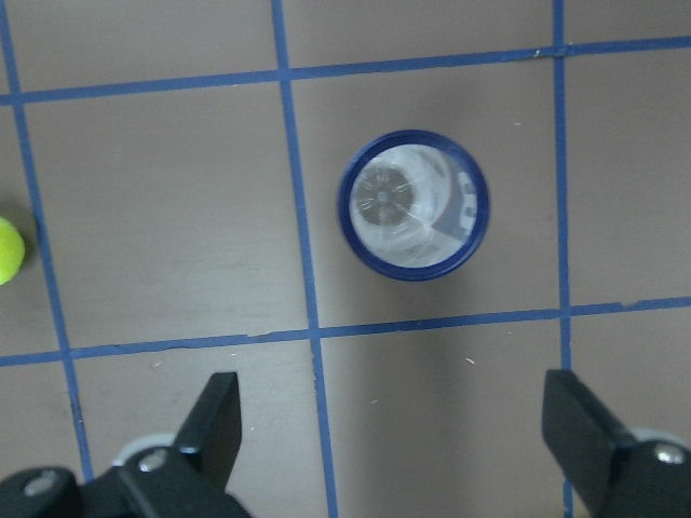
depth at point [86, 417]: 49.2 cm.
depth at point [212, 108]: 44.9 cm.
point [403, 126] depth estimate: 45.4 cm.
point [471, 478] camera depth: 50.8 cm.
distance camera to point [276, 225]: 46.6 cm.
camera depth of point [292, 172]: 45.9 cm.
